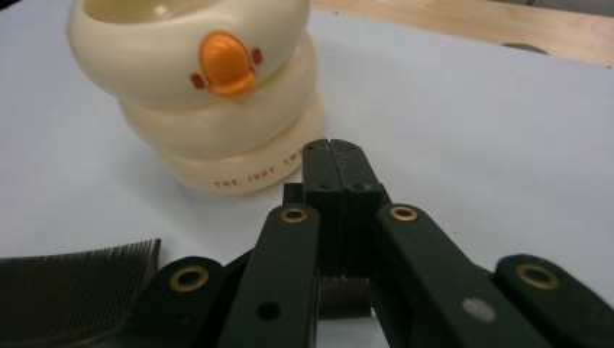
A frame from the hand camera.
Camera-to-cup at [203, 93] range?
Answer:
11.7 centimeters
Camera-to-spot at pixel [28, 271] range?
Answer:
16.6 centimeters
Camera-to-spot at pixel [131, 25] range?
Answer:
10.6 centimeters
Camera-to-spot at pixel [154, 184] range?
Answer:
19.4 centimeters
